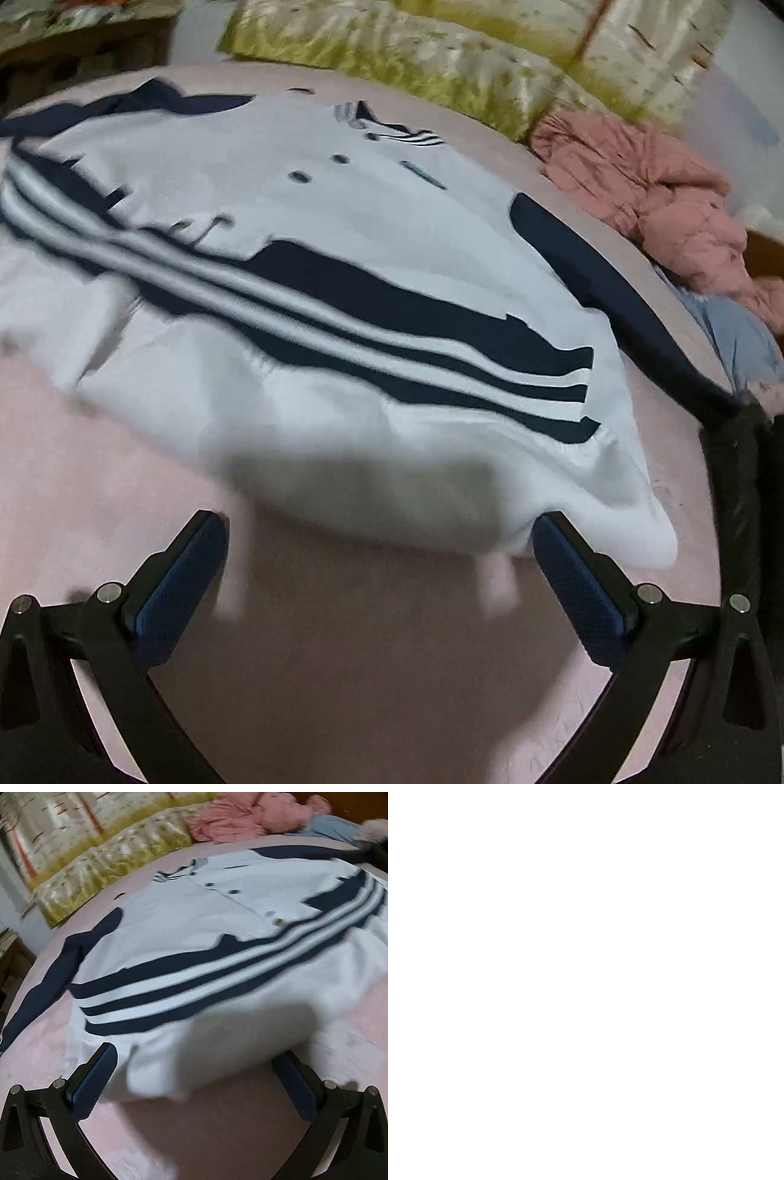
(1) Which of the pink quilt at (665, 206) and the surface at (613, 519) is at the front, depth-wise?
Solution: The surface at (613, 519)
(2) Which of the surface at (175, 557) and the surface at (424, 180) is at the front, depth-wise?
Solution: The surface at (175, 557)
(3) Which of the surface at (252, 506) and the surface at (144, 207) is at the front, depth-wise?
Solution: The surface at (252, 506)
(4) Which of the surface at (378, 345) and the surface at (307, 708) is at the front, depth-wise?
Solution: The surface at (307, 708)
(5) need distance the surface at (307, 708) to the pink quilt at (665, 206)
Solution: Approx. 1.017 m
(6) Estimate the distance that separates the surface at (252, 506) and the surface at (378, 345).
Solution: Approx. 0.090 m
